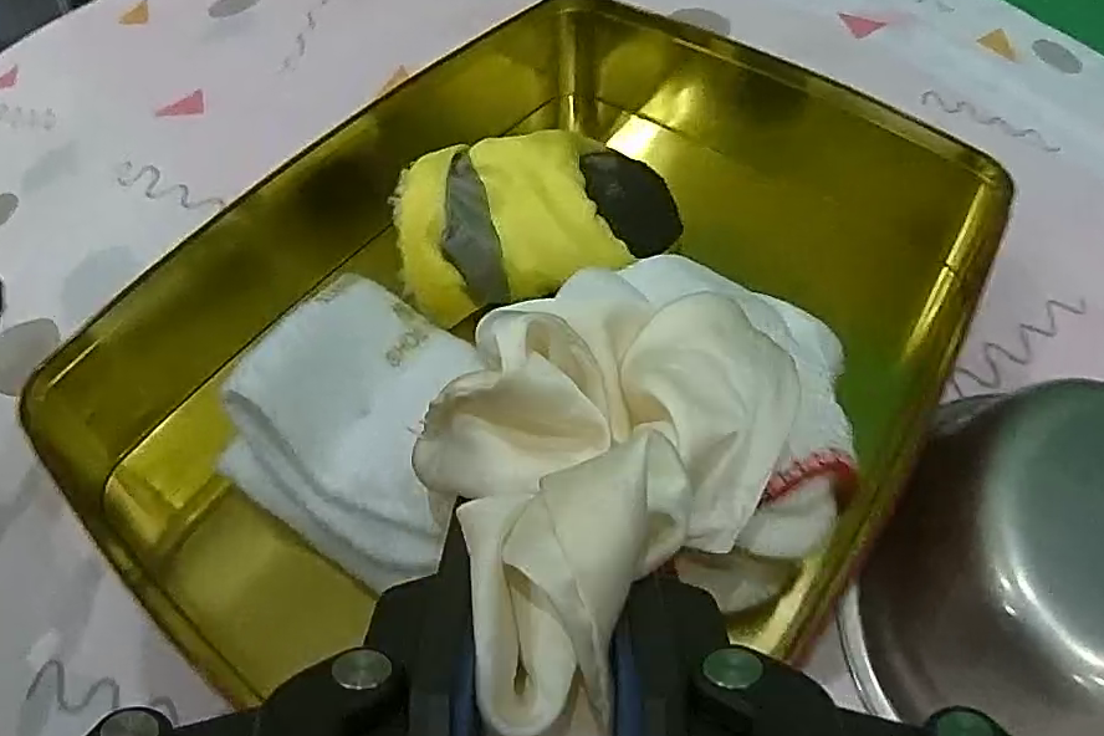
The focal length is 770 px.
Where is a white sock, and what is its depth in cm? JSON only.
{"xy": [333, 434], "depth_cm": 17.6}
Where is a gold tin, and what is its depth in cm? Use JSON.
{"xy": [976, 279], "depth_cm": 17.3}
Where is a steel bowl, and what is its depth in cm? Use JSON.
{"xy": [1047, 576], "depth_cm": 13.1}
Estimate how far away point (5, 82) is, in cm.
35.0
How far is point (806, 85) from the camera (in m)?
0.231
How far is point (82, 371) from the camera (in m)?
0.171
